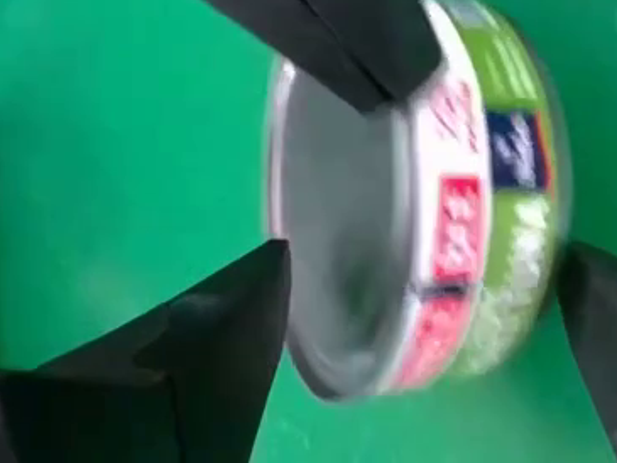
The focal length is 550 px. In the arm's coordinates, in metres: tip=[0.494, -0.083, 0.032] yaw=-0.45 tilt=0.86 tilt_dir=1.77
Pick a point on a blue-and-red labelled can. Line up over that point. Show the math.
Blue-and-red labelled can: at (387, 176)
Where the gripper would land: (430, 259)
Offset right in the picture ≈ 0.007 m (measured parallel to the ground, though from here the point appears left of the landing spot)
Offset up in the picture ≈ 0.010 m
Picture right, in the arm's axes = (cos(yaw), sin(yaw)) = (cos(-0.45), sin(-0.45)) = (0.900, -0.435)
Picture up, in the arm's axes = (-sin(yaw), cos(yaw)) = (0.435, 0.900)
Move = offset right × picture right + offset up × picture up = 0.007 × (0.900, -0.435) + 0.010 × (0.435, 0.900) = (0.011, 0.006) m
New position = tip + move = (0.494, -0.083) + (0.011, 0.006) = (0.505, -0.077) m
Distance to move = √(0.011² + 0.006²) = 0.013 m
Lined up to begin with (within 0.02 m)? 0.013 < 0.02, so yes
